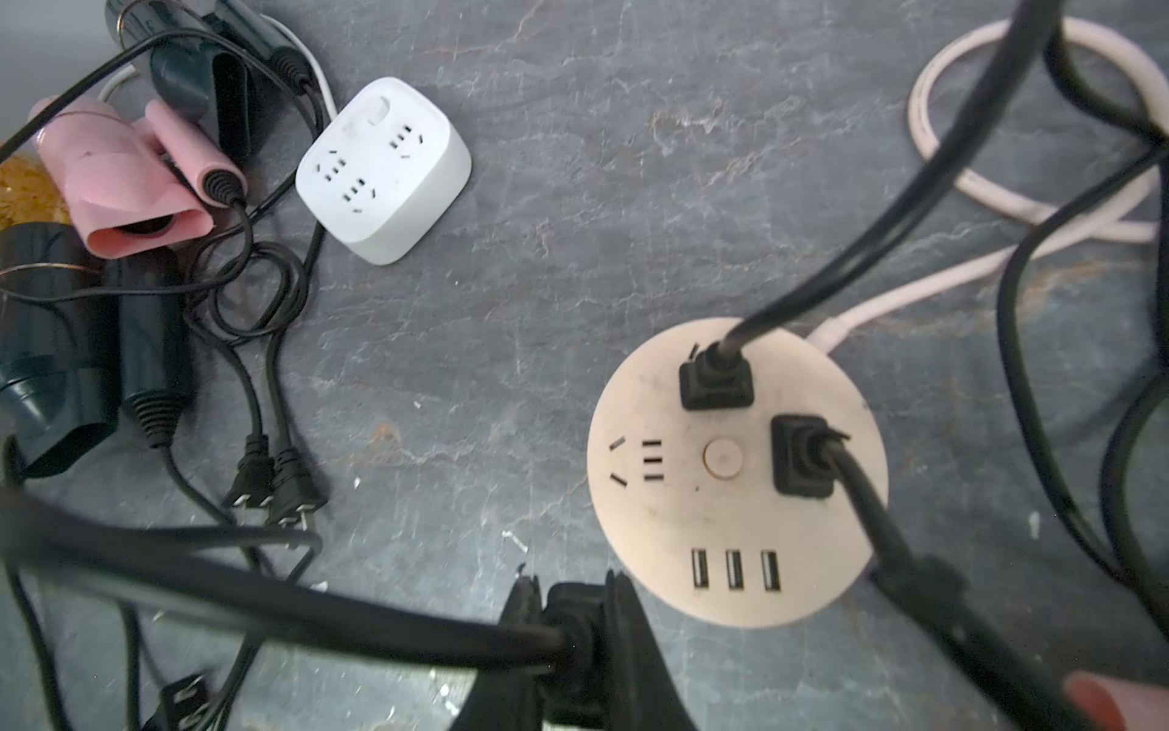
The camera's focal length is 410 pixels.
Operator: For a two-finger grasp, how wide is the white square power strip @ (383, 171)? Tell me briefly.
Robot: The real-world width of the white square power strip @ (383, 171) is close to 0.096 metres.
